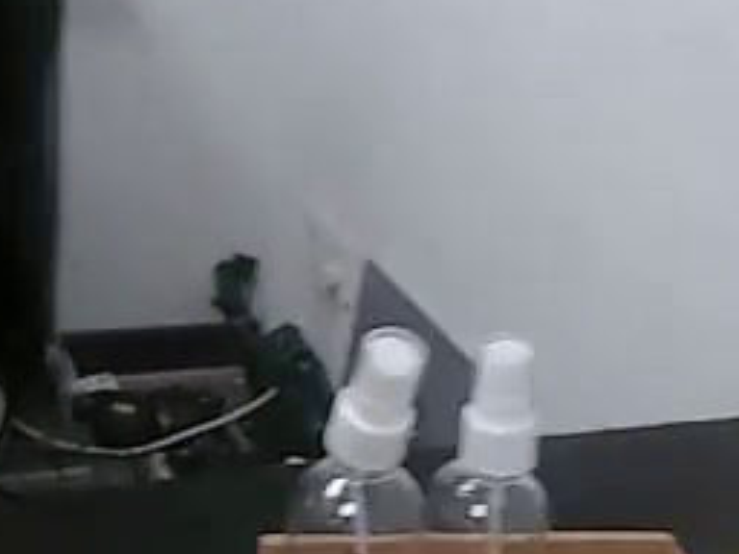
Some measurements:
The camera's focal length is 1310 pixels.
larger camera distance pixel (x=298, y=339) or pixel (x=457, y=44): pixel (x=298, y=339)
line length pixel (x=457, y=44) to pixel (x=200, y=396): 0.7 m
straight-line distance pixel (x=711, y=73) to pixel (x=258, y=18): 0.8 m
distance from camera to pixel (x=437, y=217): 1.3 m
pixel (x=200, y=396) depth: 1.8 m
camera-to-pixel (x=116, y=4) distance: 1.7 m
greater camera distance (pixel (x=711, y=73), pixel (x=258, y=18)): pixel (x=258, y=18)
